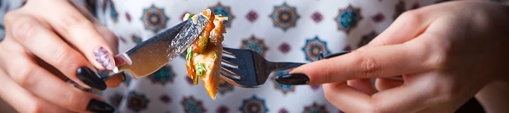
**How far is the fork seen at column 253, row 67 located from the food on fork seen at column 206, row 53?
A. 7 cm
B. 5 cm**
A. 7 cm

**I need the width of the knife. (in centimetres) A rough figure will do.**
2 cm

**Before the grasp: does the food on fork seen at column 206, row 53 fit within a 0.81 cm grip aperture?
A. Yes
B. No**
B. No

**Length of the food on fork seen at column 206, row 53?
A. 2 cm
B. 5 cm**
B. 5 cm

